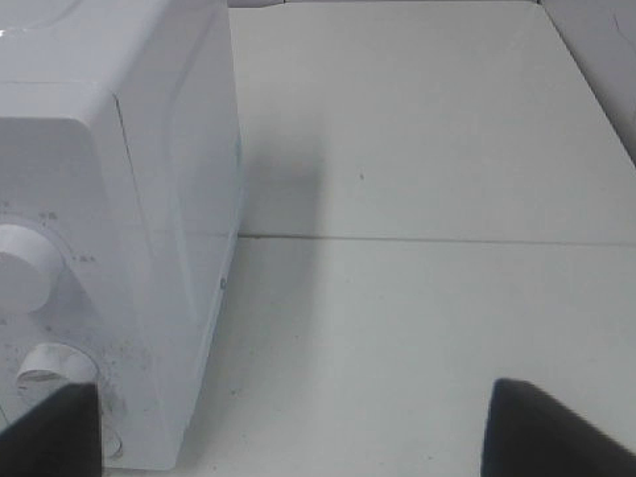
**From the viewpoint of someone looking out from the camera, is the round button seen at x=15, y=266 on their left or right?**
left

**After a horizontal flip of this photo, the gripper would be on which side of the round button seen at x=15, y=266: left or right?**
left

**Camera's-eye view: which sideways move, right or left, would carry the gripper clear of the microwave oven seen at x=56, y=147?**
right

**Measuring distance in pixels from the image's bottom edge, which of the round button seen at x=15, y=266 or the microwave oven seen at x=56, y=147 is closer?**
the round button

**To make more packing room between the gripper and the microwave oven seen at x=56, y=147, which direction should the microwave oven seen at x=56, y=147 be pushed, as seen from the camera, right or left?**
left

